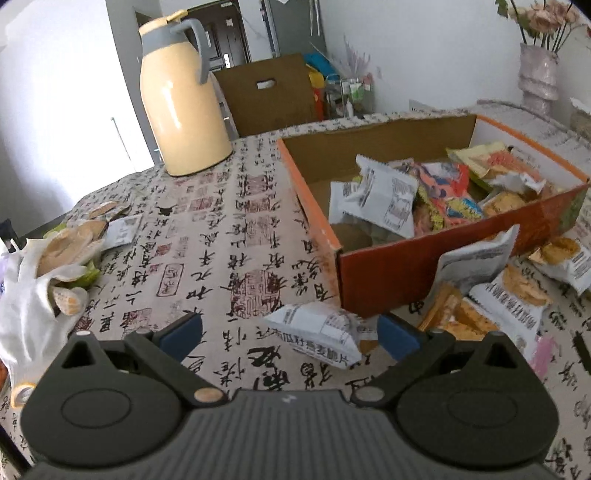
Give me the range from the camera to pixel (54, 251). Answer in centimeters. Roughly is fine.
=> I'd estimate 27cm.
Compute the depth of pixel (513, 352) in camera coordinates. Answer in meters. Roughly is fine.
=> That's 0.06m.
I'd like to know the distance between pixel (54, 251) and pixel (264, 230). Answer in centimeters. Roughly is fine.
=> My estimate is 29cm.
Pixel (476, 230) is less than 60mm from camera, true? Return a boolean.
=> false
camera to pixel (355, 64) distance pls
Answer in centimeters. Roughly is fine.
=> The camera is 188cm from pixel (355, 64).
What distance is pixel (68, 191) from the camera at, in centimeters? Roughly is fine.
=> Depth: 233cm.
